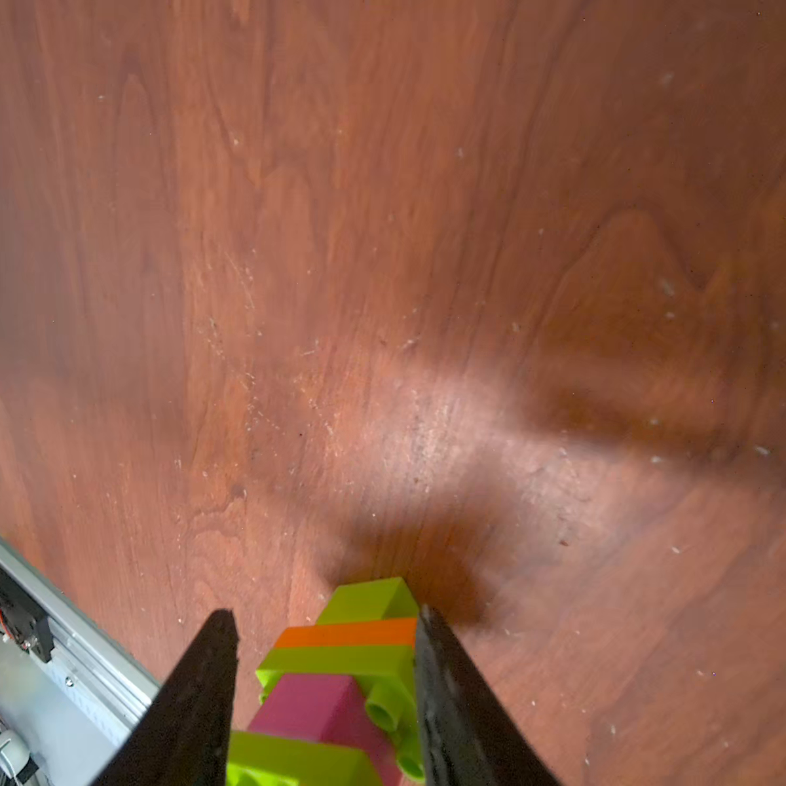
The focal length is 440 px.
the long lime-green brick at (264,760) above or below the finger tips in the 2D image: below
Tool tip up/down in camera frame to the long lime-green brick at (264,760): down
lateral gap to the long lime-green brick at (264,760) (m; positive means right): -0.016
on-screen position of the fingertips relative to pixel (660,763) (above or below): above
